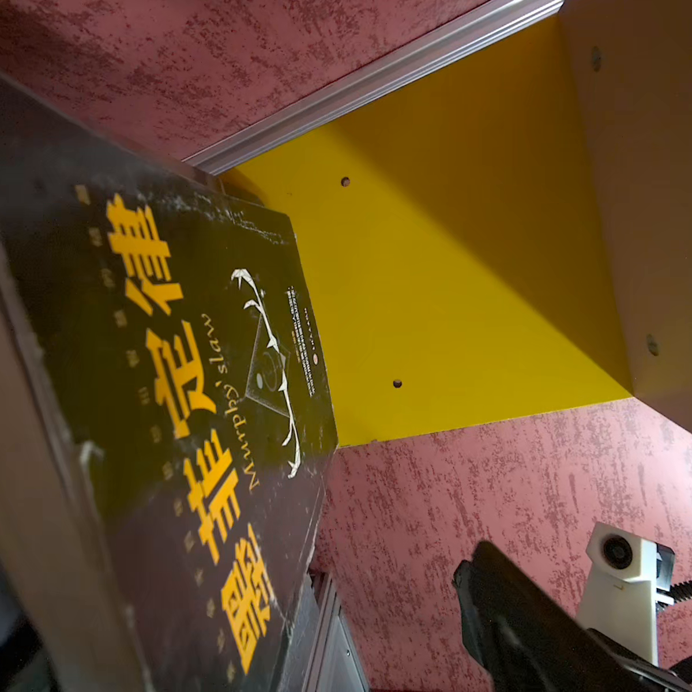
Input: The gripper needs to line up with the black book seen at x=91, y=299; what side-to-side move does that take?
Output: left 0.037 meters
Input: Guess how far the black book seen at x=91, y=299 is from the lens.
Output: approximately 0.070 meters
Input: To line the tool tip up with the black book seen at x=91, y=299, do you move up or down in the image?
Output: up
